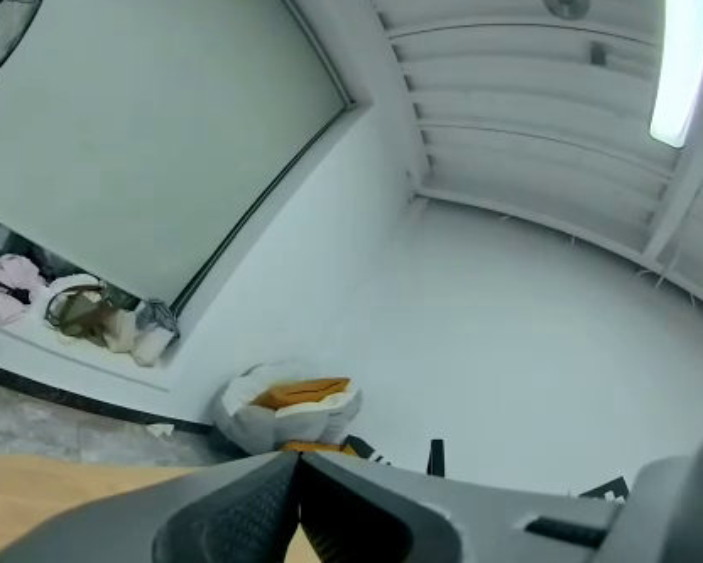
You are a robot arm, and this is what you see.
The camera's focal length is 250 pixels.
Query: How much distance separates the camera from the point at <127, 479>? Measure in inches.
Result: 12.7 in.
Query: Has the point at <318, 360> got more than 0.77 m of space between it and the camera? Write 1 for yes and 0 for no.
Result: 1
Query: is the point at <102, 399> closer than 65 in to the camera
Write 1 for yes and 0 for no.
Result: 1
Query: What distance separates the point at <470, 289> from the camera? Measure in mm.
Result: 1855 mm.
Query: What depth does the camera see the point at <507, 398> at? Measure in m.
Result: 1.389 m.
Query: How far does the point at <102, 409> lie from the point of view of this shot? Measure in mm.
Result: 791 mm.
